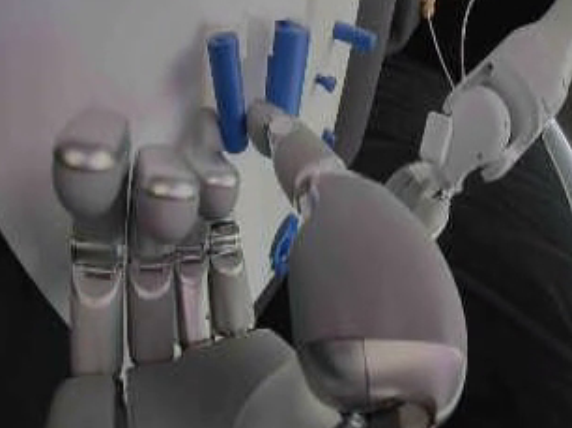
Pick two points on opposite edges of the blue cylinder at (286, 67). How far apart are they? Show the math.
Real size ≈ 2.5 cm
Edge pixels: (267, 64), (306, 70)
Apparent size = sqrt((306 - 267)^2 + (70 - 64)^2) = 39 px
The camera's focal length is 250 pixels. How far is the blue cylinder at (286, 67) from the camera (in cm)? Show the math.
Distance = focal length * real size / apparent size = 250 * 2.5 / 39 = 16.0 cm
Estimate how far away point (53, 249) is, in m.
0.097
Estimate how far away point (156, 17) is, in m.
0.098
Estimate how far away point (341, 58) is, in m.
0.287
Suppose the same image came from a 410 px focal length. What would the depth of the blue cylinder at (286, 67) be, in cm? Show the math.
Distance = focal length * real size / apparent size = 410 * 2.5 / 39 = 26.3 cm
